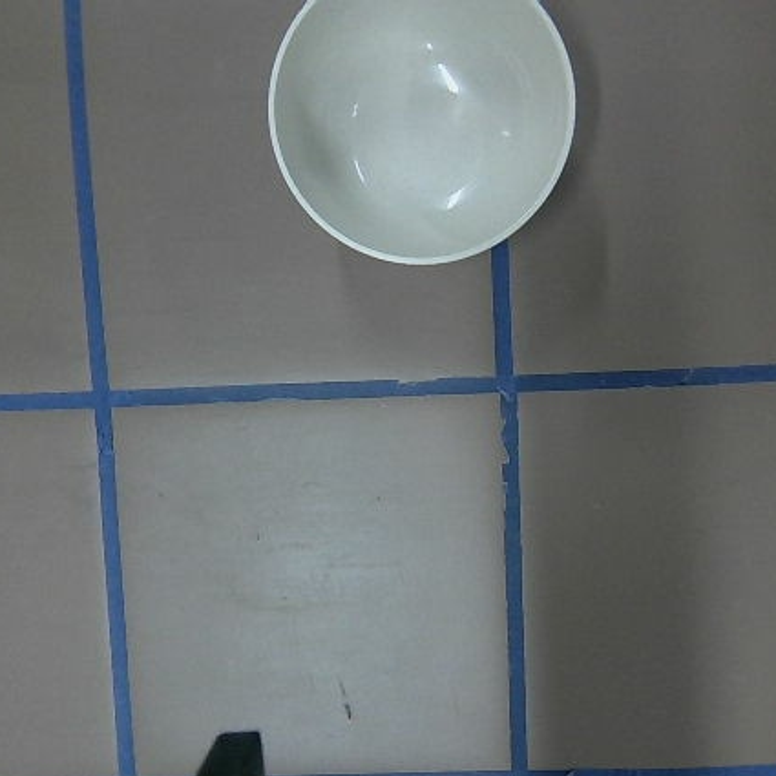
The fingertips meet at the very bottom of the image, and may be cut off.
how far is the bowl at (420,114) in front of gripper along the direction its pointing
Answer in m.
0.342 m
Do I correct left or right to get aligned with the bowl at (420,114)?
left
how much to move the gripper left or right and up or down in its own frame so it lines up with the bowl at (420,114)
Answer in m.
0.033 m to the left and 0.205 m up
